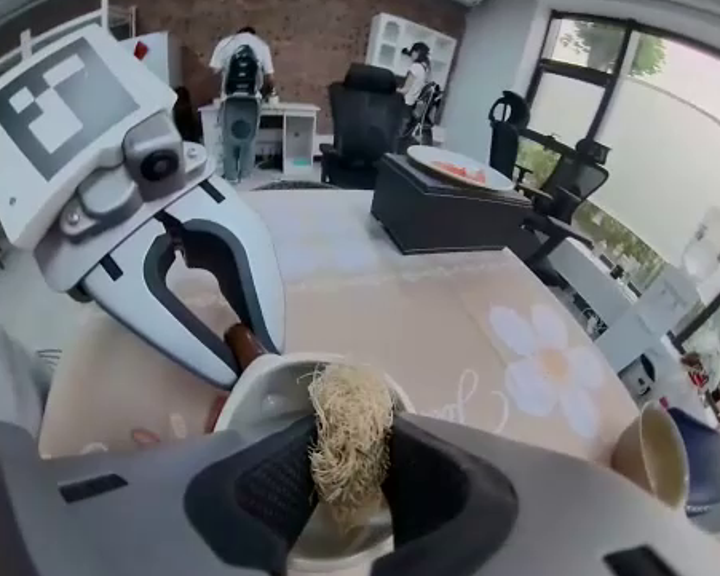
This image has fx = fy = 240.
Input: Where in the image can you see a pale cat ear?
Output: I don't see a pale cat ear.
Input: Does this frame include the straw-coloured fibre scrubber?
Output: yes
